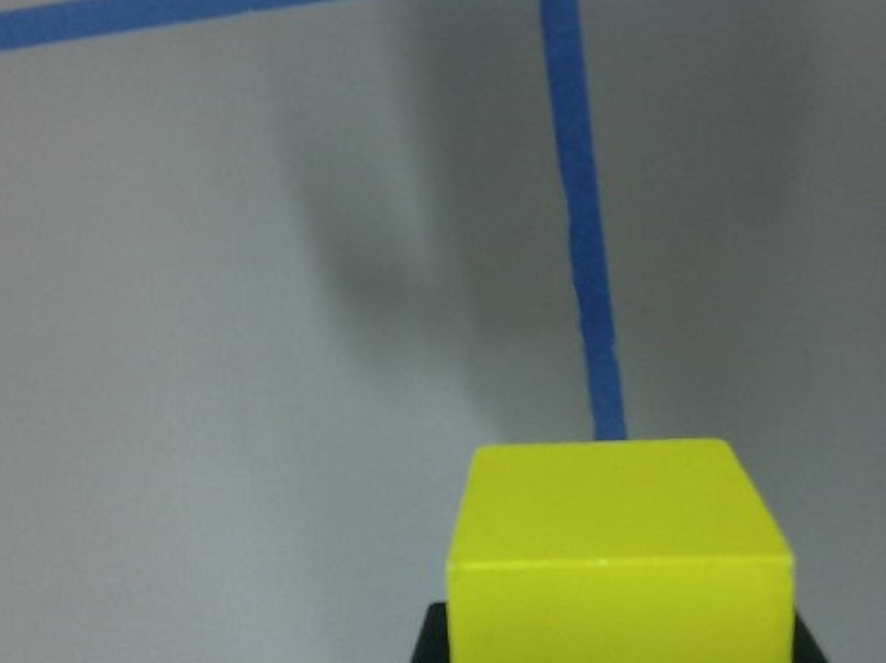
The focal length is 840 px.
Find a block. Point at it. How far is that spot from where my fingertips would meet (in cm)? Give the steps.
Where the fingertips would meet: at (608, 647), depth ≈ 16.0 cm
Block: at (624, 591), depth ≈ 12.6 cm
Forward = object depth − fingertip depth = 12.6 − 16.0 = -3.4 cm
Right of the fingertips ≈ 0.0 cm
Down from the fingertips ≈ -2.0 cm
Distance = √(forward² + right² + down²) = √((-3.4)² + 0.0² + (-2.0)²) = 3.9 cm
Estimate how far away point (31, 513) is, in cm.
25.6
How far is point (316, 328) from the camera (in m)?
0.24
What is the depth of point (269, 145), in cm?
23.2
